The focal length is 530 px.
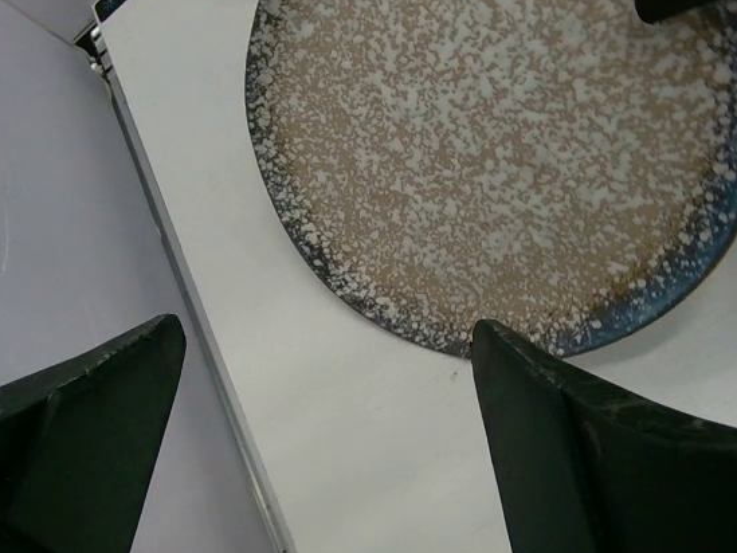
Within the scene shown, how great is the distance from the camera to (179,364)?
0.484 ft

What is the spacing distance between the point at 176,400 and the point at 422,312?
0.665 feet

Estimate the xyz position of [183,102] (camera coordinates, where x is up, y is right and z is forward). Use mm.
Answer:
(167, -177, 494)

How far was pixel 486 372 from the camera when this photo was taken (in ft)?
0.447

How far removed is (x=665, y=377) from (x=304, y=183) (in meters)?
0.248

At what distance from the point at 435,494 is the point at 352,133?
0.233 metres

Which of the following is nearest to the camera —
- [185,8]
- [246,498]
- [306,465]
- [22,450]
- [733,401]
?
[22,450]

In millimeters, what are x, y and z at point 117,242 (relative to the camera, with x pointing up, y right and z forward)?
(30, -222, 454)

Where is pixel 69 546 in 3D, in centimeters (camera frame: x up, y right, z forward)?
(-4.7, -5.2, 8.9)

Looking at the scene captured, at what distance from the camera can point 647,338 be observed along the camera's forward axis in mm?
310

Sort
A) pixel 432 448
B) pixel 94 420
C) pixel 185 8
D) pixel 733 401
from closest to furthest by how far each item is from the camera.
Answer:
pixel 94 420
pixel 733 401
pixel 432 448
pixel 185 8

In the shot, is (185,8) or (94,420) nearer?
(94,420)

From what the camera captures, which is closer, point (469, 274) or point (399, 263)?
point (469, 274)

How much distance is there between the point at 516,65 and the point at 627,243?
0.105 metres

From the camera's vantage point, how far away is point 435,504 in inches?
13.20

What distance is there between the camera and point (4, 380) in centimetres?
28.4

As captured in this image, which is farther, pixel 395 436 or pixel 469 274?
pixel 395 436

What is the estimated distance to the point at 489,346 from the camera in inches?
5.24

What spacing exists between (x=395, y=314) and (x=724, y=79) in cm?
21.6

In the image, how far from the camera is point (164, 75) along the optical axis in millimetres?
512

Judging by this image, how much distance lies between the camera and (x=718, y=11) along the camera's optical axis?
8.13 inches

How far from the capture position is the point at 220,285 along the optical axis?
1.417 feet

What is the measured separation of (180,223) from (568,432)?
43.3 cm
